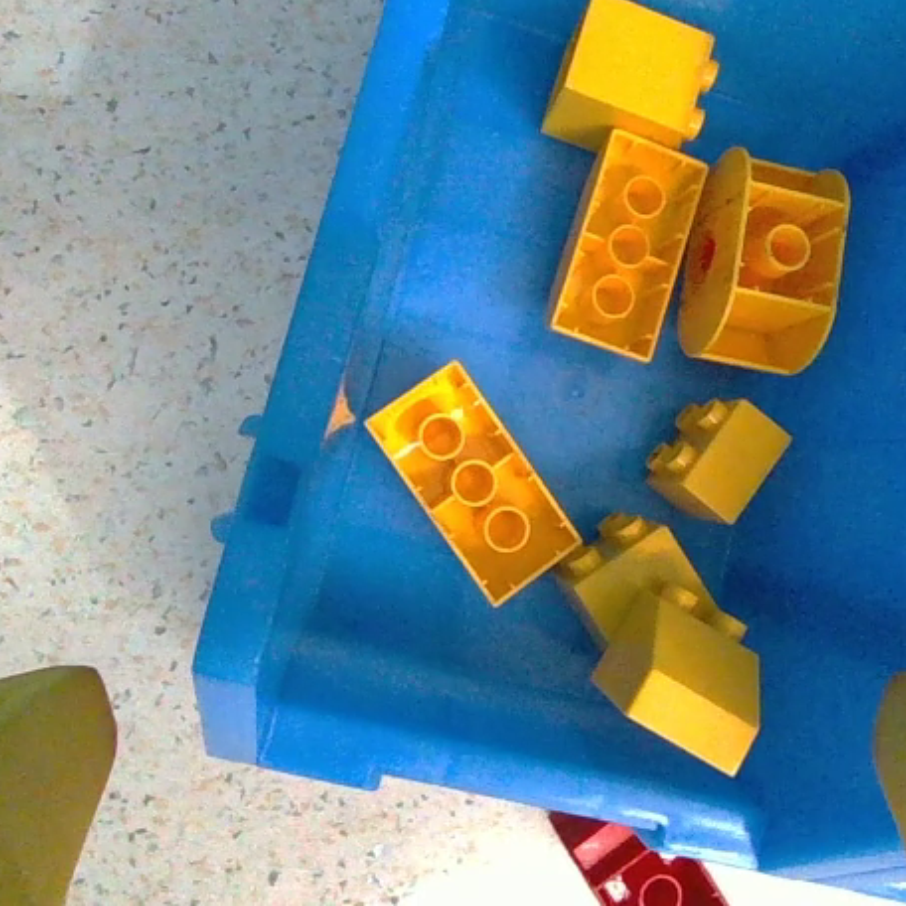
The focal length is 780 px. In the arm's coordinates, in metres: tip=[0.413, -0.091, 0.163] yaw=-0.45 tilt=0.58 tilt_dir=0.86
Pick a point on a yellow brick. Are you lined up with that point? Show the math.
Yellow brick: pixel (634, 72)
Going straight down, the gripper lands at: (412, 578)
Error right in the picture ≈ 0.060 m
Error up in the picture ≈ 0.147 m
Picture right, in the arm's axes = (cos(yaw), sin(yaw)) = (cos(-0.45), sin(-0.45)) = (0.900, -0.435)
Picture up, in the arm's axes = (-sin(yaw), cos(yaw)) = (0.435, 0.900)
Move = error right × picture right + error up × picture up = 0.060 × (0.900, -0.435) + 0.147 × (0.435, 0.900) = (0.118, 0.106) m
Target = tip + move = (0.413, -0.091) + (0.118, 0.106) = (0.531, 0.015) m
Length of the move = √(0.118² + 0.106²) = 0.159 m
Lined up (within 0.02 m)? 0.159 ≥ 0.02, so no
